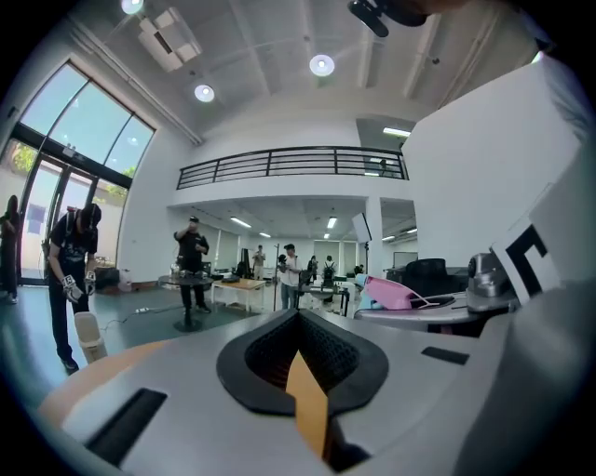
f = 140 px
Q: Range to the surface at (259, 208) in meters? Tell me briefly.
A: From the viewpoint of this photo, the surface at (259, 208) is 3.63m away.
Q: Range to the surface at (397, 171) in meters? Tell me briefly.
A: From the viewpoint of this photo, the surface at (397, 171) is 2.31m away.
Q: Range to the surface at (303, 159) in meters? Tell me briefly.
A: From the viewpoint of this photo, the surface at (303, 159) is 2.65m away.
Q: Range to the surface at (318, 250) in meters? Tell me briefly.
A: From the viewpoint of this photo, the surface at (318, 250) is 6.55m away.
Q: Range to the surface at (196, 329) in meters? Tell me briefly.
A: From the viewpoint of this photo, the surface at (196, 329) is 1.40m away.
Q: Range to the surface at (264, 116) in meters? Tell me briefly.
A: From the viewpoint of this photo, the surface at (264, 116) is 2.93m away.
